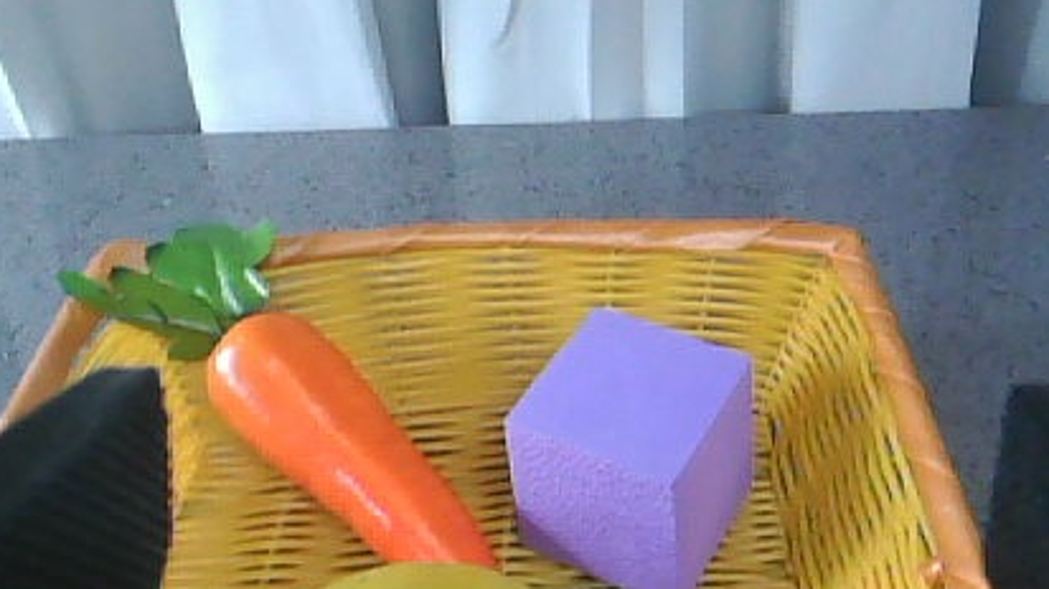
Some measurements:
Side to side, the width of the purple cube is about 83 millimetres.
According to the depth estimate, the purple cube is 388 millimetres from the camera.
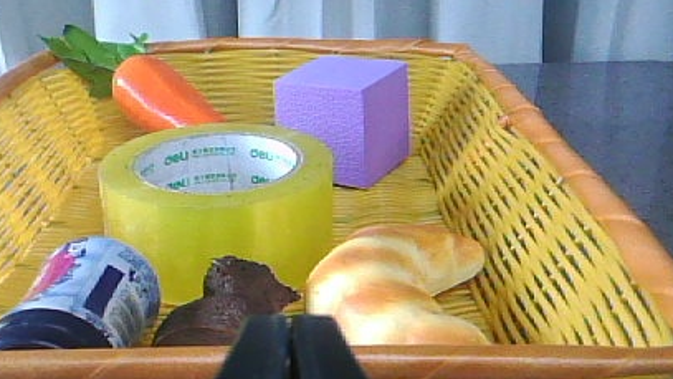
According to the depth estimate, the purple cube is 452 millimetres from the camera.
